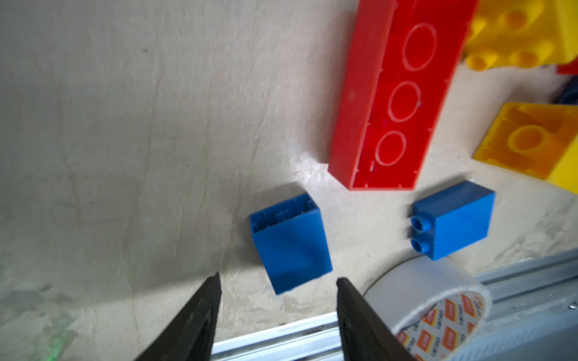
To pan the camera from the small blue plastic brick near x=290, y=244 toward the long red brick near x=397, y=103, which way should it turn, right or left?
a: right
b: left
a
Suppose the long red brick near x=397, y=103 moved straight down the image without any sideways drift. Would it end up in the right half of the frame?
a: yes
b: no
a
